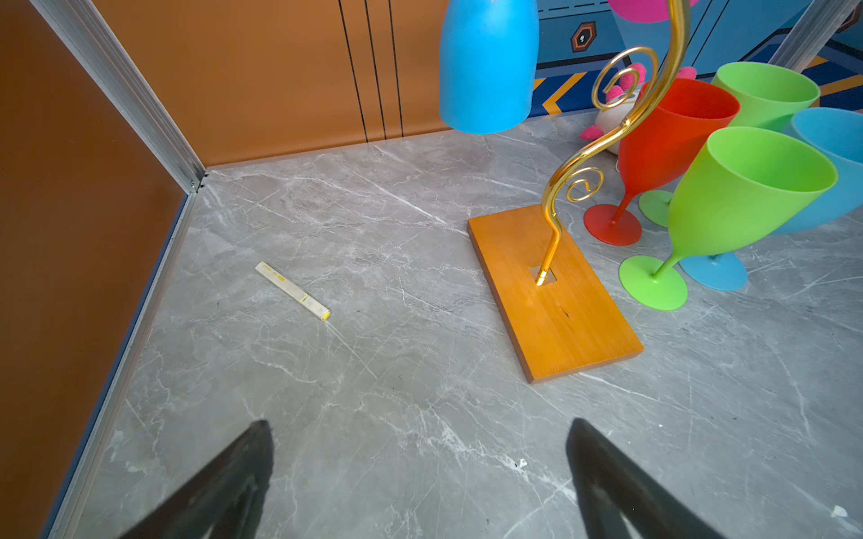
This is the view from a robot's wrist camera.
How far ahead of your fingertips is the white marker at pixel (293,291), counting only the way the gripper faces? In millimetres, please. 270 millimetres
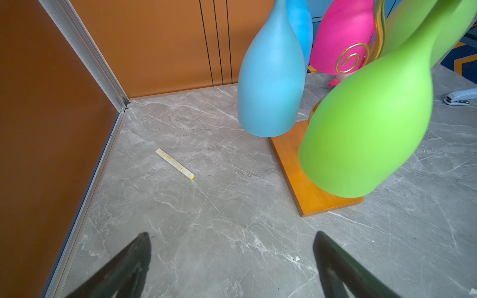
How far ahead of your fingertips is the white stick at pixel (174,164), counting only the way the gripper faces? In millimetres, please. 285 millimetres
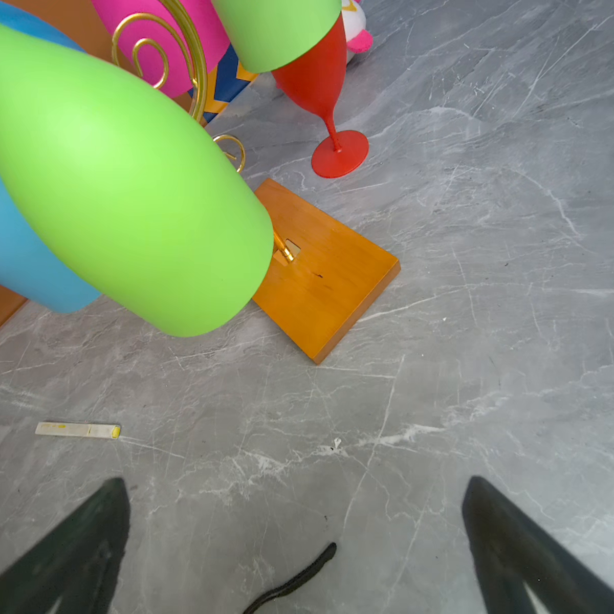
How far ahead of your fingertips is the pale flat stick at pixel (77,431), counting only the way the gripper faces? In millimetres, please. 234 millimetres
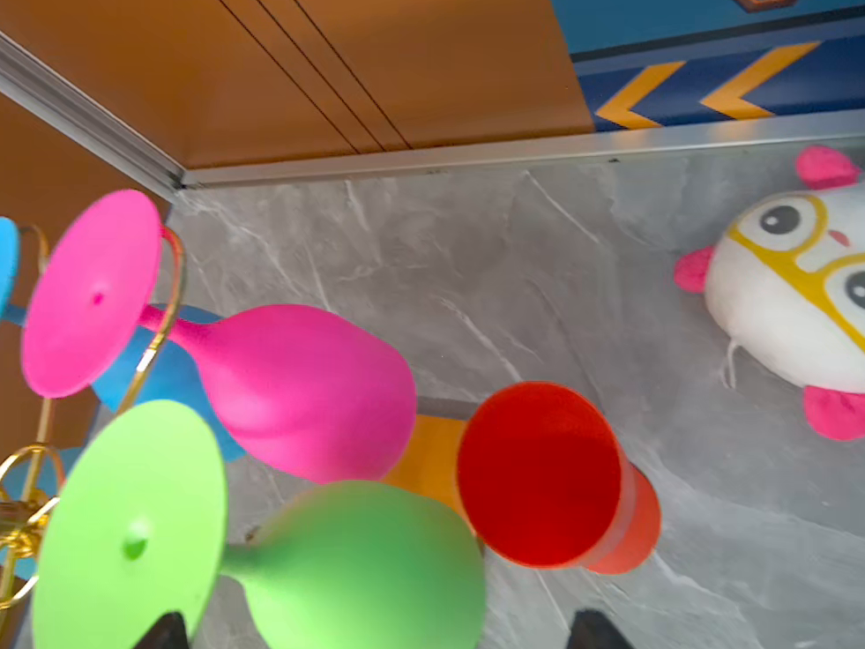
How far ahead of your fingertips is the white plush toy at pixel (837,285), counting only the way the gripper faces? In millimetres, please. 230 millimetres
